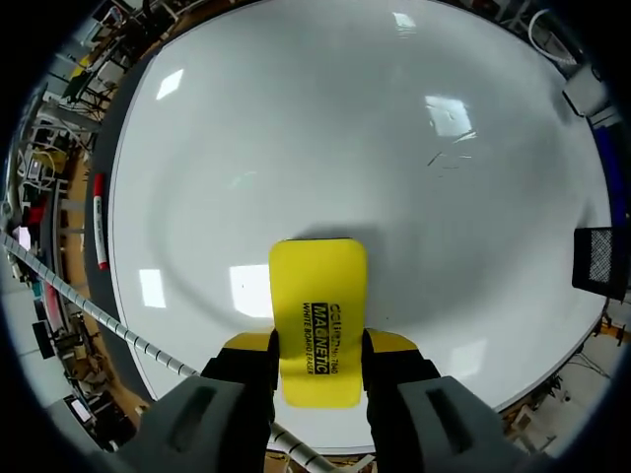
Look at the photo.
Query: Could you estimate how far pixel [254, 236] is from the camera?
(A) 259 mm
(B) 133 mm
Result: B
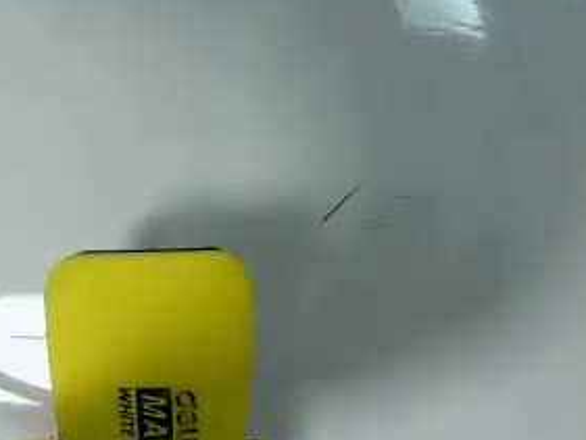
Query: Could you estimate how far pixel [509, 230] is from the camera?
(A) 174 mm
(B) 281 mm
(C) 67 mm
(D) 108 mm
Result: A
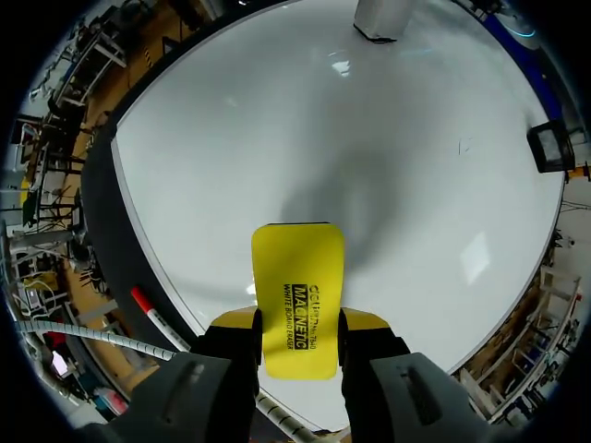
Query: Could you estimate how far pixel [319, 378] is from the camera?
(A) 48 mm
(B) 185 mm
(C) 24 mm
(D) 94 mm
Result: D
